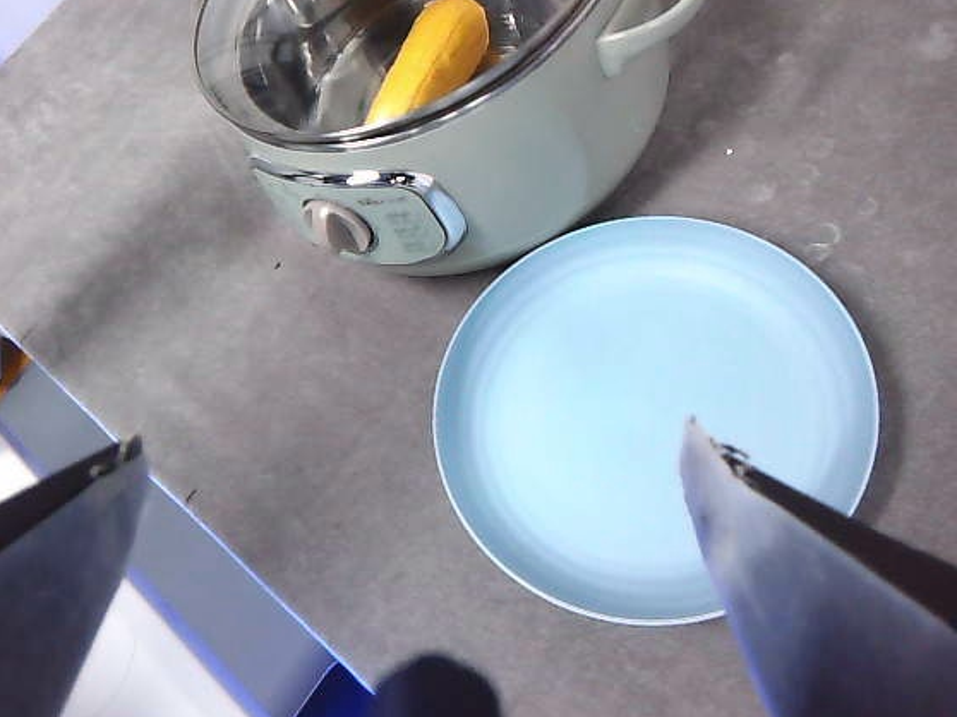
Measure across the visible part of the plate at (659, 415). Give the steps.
True span ≈ 20.0 cm
Edge pixels: (479, 545), (822, 281)
Apparent span = sqrt((822 - 479)^2 + (545 - 281)^2) = 433 px
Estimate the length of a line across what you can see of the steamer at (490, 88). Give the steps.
True span ≈ 24.7 cm
Edge pixels: (201, 88), (666, 88)
Apparent span = 666 - 201 = 465 px
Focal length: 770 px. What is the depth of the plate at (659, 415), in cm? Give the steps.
Distance from the camera = focal length * true span / apparent span = 770 * 20.0 / 433 = 35.6 cm
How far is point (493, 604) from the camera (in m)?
0.366
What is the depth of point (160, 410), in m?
0.497
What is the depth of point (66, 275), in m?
0.596
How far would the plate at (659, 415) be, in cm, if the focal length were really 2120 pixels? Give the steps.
Distance from the camera = focal length * true span / apparent span = 2120 * 20.0 / 433 = 97.9 cm
